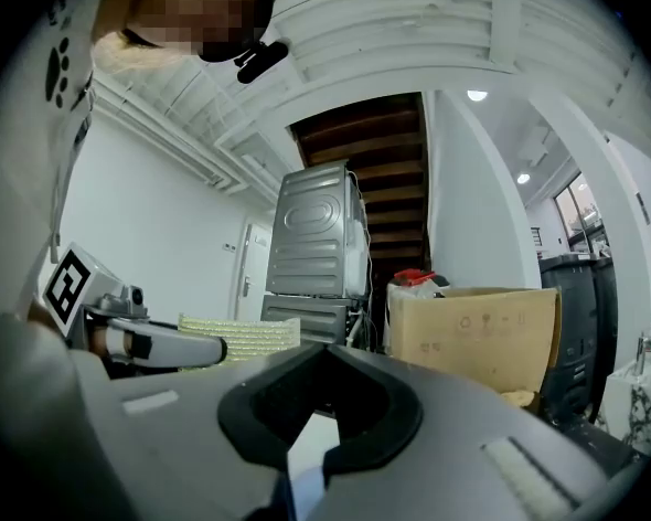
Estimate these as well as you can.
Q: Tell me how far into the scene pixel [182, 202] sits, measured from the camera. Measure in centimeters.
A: 161.1
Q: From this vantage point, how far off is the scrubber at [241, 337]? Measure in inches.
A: 5.5
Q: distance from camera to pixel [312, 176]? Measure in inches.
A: 39.6
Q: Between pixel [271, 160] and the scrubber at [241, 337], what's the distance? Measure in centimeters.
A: 228.1
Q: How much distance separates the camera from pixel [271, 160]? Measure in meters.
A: 1.887
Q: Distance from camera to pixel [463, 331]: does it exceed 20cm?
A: yes
